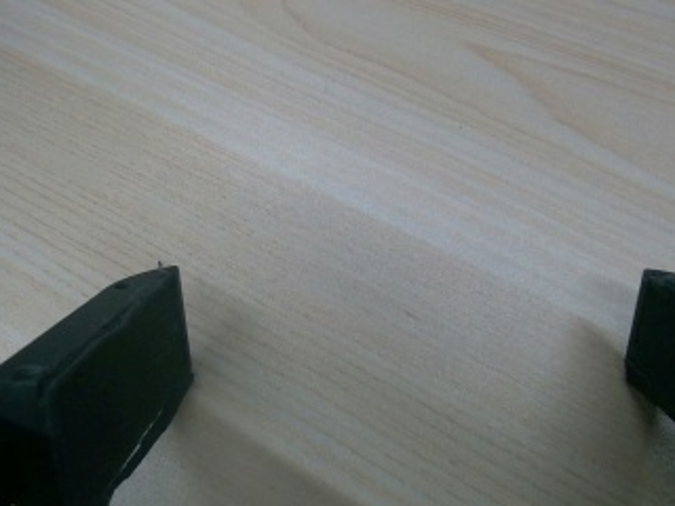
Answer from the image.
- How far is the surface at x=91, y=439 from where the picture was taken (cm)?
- ~6.1 cm
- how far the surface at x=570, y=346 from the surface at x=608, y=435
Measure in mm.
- ~19 mm
